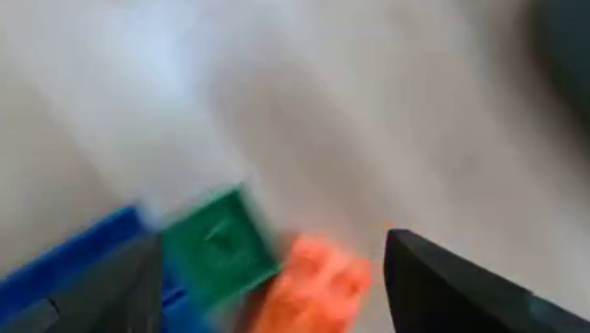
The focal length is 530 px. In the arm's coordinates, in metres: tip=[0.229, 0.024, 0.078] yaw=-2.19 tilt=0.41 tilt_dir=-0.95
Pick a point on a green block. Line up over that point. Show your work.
Green block: at (218, 244)
Going straight down, the gripper lands at: (222, 228)
Gap right in the image ≈ -0.001 m
Gap up in the image ≈ -0.006 m
Image right, in the arm's axes = (cos(yaw), sin(yaw)) = (cos(-2.19), sin(-2.19)) = (-0.580, -0.814)
Image up, in the arm's axes = (-sin(yaw), cos(yaw)) = (0.814, -0.580)
Move = gap right × image right + gap up × image up = -0.001 × (-0.580, -0.814) + (-0.006) × (0.814, -0.580) = (-0.004, 0.004) m
Target = tip + move = (0.229, 0.024) + (-0.004, 0.004) = (0.225, 0.028) m
Distance to move = √((-0.004)² + 0.004²) = 0.006 m
Lined up before the move (within 0.02 m)? 0.006 < 0.02, so yes
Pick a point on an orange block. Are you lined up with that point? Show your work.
Orange block: at (299, 328)
Going straight down, the gripper lands at: (222, 228)
Gap right in the image ≈ 0.027 m
Gap up in the image ≈ -0.034 m
Image right, in the arm's axes = (cos(yaw), sin(yaw)) = (cos(-2.19), sin(-2.19)) = (-0.580, -0.814)
Image up, in the arm's axes = (-sin(yaw), cos(yaw)) = (0.814, -0.580)
Move = gap right × image right + gap up × image up = 0.027 × (-0.580, -0.814) + (-0.034) × (0.814, -0.580) = (-0.043, -0.002) m
Target = tip + move = (0.229, 0.024) + (-0.043, -0.002) = (0.186, 0.022) m
Distance to move = √((-0.043)² + (-0.002)²) = 0.043 m
Lined up (within 0.02 m)? 0.043 ≥ 0.02, so no
